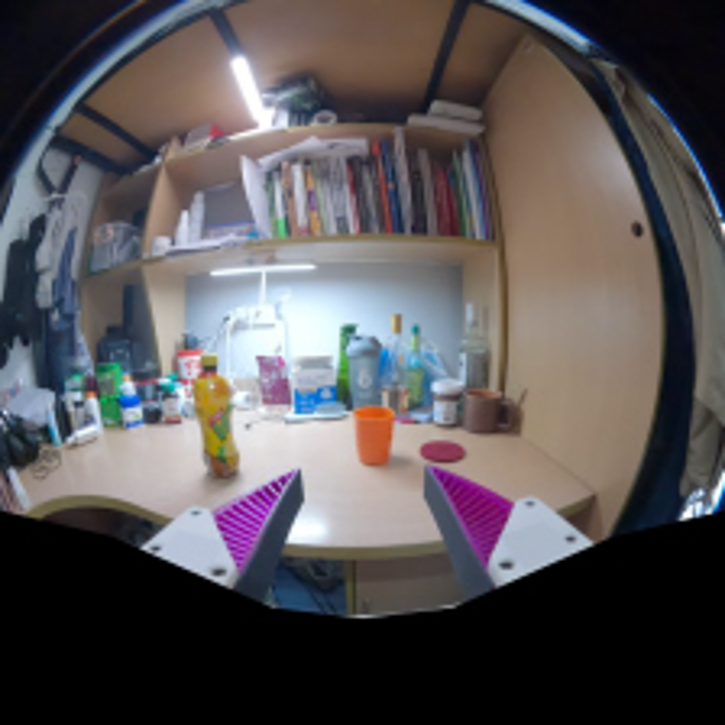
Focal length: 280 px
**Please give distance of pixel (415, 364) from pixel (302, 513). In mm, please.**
~536 mm

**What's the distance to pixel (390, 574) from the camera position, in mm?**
~486 mm

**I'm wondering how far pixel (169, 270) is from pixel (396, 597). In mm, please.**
~1138 mm

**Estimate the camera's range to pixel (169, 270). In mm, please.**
~716 mm

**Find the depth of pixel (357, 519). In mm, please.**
~336 mm

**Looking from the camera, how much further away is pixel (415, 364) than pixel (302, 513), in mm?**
~440 mm

